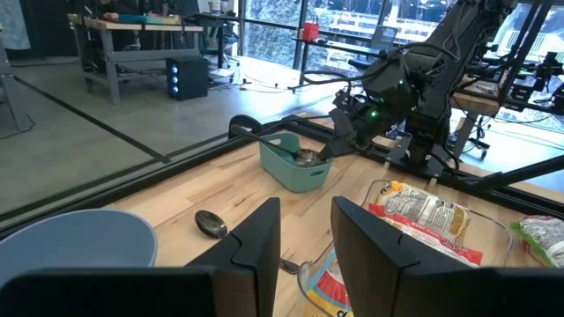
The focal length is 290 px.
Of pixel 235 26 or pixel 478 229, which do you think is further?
pixel 235 26

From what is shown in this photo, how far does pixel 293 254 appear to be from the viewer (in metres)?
0.402

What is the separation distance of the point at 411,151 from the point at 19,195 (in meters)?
2.215

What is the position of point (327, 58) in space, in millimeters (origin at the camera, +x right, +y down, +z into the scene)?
(736, -1735, 4811)

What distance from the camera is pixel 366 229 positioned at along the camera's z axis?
0.253ft

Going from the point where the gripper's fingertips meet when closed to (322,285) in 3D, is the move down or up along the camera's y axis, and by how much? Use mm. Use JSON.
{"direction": "down", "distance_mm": 92}

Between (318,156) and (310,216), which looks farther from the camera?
(318,156)

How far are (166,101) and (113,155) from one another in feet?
4.945

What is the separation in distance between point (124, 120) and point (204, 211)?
117.31 inches

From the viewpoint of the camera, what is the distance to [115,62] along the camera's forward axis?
10.316 ft

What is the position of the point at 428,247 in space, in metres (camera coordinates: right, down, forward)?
(0.034, 0.020, 0.067)

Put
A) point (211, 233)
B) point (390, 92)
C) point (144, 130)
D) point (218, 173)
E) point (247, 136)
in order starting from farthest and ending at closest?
point (144, 130) → point (247, 136) → point (218, 173) → point (390, 92) → point (211, 233)

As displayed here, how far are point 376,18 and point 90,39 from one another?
3.805 m

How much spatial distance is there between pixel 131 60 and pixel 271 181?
345.6 cm

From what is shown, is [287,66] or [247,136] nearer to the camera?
[247,136]

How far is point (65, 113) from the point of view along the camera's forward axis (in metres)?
2.911

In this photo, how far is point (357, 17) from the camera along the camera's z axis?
14.189 ft

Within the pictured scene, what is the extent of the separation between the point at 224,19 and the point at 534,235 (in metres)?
4.706

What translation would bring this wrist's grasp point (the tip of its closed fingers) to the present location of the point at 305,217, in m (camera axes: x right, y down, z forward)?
(0.026, 0.075, 0.373)

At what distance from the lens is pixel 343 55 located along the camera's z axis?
466.9 cm

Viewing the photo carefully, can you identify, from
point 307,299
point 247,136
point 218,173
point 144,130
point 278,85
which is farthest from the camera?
point 278,85

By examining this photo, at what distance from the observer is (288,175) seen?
1.739 ft

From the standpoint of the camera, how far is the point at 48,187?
1.832m

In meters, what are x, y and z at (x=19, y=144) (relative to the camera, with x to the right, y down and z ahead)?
(-2.109, -0.131, 2.257)

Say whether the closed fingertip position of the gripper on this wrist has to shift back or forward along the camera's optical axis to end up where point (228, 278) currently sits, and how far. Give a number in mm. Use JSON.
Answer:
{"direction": "back", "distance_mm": 71}

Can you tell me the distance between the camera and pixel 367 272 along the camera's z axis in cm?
7.4

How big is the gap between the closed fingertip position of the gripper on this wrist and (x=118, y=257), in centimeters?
31.3
